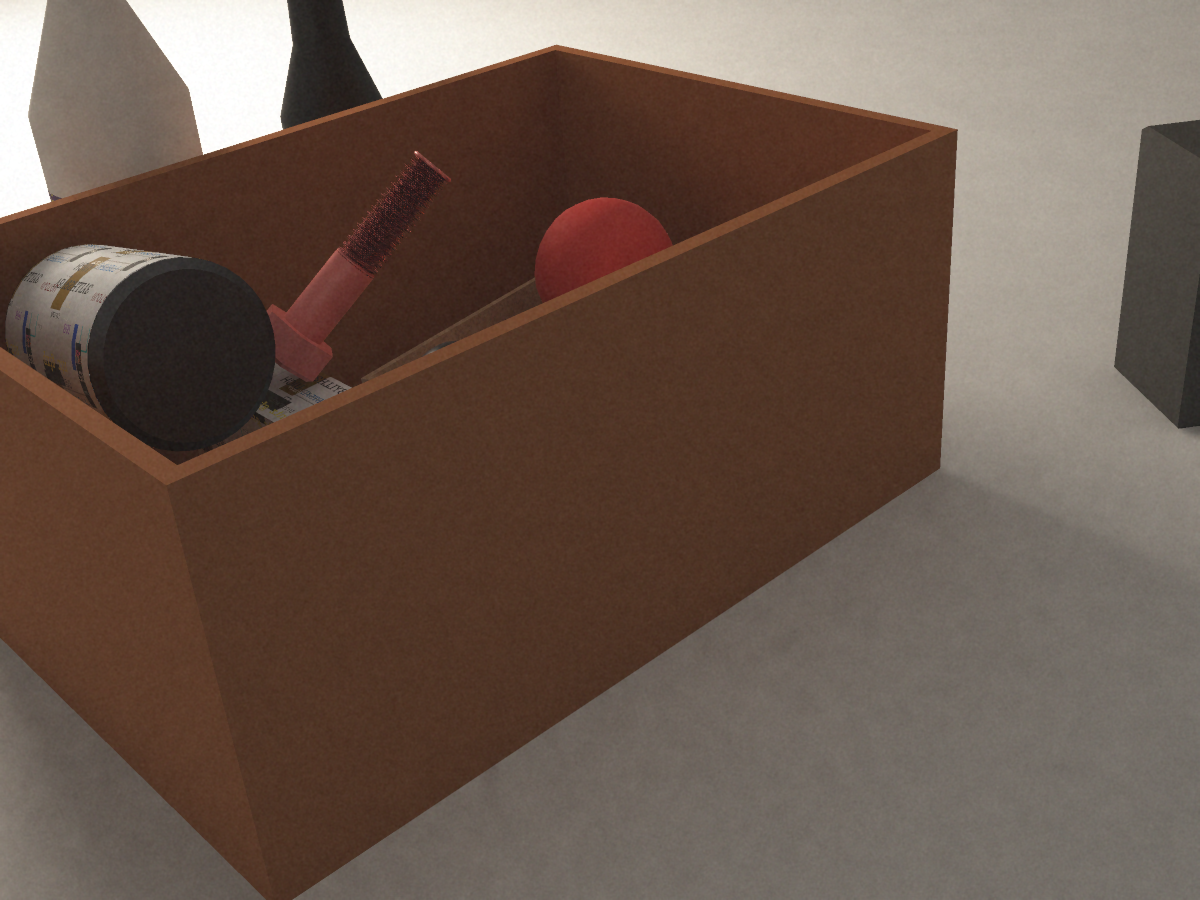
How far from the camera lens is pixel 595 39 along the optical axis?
146.2 centimetres

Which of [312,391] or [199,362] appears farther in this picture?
[312,391]

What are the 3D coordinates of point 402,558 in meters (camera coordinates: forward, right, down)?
(0.483, -0.065, 0.036)

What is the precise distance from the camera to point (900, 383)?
0.661 meters

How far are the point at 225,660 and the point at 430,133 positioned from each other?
1.242 feet

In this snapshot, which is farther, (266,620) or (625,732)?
(625,732)

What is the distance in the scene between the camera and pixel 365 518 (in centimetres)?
46.6

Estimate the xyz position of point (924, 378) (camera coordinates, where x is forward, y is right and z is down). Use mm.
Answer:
(674, 150, -33)

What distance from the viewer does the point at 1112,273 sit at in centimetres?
89.1

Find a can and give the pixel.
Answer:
(146, 341)

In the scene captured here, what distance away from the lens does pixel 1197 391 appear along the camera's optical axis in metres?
0.715

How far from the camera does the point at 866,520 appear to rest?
676 mm

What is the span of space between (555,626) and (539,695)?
2.9 centimetres

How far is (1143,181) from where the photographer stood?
723 millimetres

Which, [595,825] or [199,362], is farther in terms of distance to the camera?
[199,362]

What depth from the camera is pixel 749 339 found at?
1.881 ft

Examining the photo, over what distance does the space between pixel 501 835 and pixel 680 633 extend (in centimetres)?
12.7
